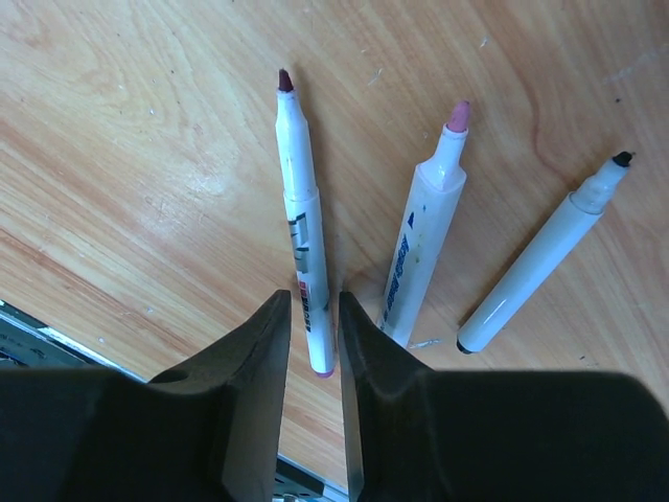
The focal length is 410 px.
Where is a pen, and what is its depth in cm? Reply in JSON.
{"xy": [437, 183], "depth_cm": 9.7}
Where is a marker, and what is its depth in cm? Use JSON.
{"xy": [579, 211], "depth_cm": 9.7}
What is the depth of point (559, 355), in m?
0.15
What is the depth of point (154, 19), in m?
0.09
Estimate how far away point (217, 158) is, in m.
0.12
